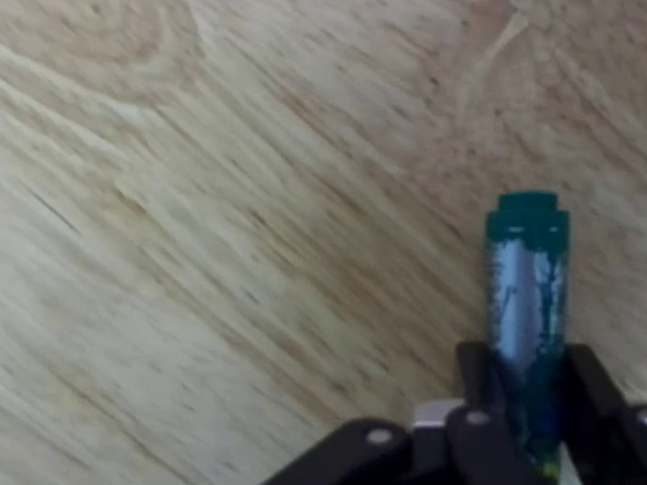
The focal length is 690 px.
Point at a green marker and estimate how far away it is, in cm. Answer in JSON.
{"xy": [527, 229], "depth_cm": 15.0}
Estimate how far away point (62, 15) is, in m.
0.17
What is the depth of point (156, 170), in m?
0.17
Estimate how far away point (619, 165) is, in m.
0.17
